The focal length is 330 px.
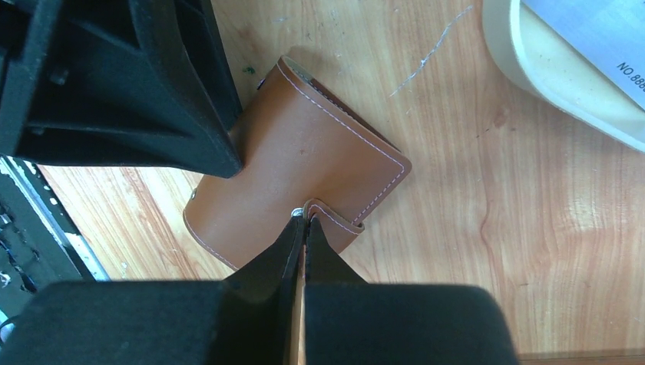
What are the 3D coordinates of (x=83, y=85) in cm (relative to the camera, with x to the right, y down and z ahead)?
(-7.1, -2.9, 9.6)

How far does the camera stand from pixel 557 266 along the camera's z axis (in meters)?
0.17

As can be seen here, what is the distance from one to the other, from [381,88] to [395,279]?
0.363 feet

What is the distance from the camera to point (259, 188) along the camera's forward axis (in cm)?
15.4

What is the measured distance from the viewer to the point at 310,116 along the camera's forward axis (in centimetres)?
13.5

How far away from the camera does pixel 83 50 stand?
8.3cm

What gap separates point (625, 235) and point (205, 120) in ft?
0.66

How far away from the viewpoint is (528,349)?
0.20 meters

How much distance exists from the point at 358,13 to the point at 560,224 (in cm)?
14.1

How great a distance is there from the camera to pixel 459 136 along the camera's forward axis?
154 millimetres

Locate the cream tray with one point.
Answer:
[549, 75]

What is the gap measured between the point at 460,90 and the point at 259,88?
0.09 m

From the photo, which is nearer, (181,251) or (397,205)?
(397,205)

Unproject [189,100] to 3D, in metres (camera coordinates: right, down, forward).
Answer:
(-0.040, -0.024, 0.098)

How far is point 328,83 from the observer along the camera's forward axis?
153mm

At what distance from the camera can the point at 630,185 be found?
0.15m

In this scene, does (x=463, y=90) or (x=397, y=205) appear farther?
(x=397, y=205)

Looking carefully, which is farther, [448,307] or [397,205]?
[397,205]
